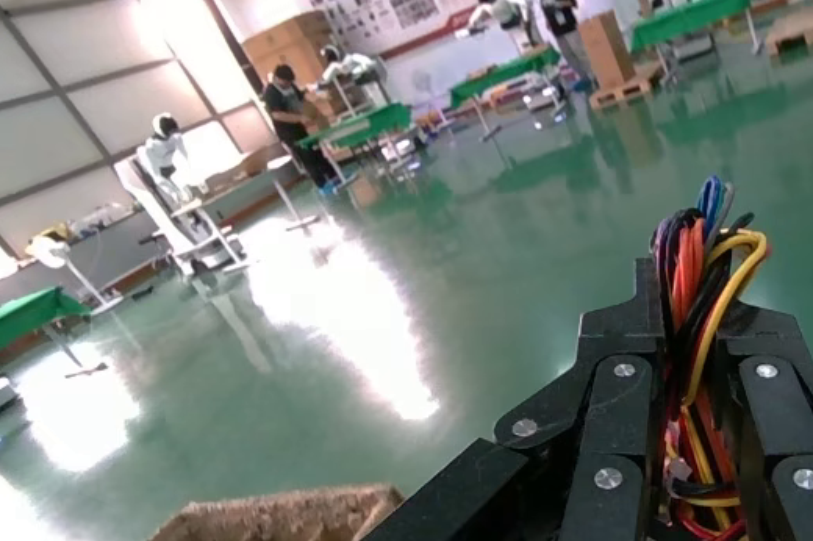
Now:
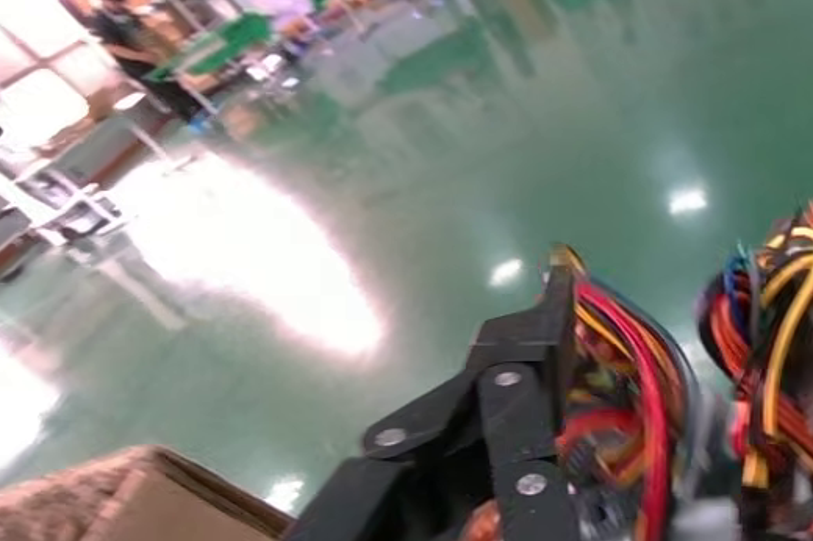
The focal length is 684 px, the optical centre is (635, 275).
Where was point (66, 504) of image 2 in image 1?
[314, 505]
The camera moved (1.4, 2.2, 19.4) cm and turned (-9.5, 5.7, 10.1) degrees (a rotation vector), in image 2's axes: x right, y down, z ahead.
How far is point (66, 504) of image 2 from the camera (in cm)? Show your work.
Match in image 1: (314, 505)
Lens distortion: small
Without the rotation = (314, 505) rotated by (9.5, -5.7, -10.1) degrees = (282, 451)
Shift in x = 282 - 66 = 216 px
Pixels from centre = 282 - 635 = -353 px
Depth = (focal length * move right - pixels from centre * move ahead) / shift = (684 * 1.4 - (-353) * 19.4) / 216 = (957.6 - (-6848.2)) / 216 = 7805.8 / 216 = 36.1 cm
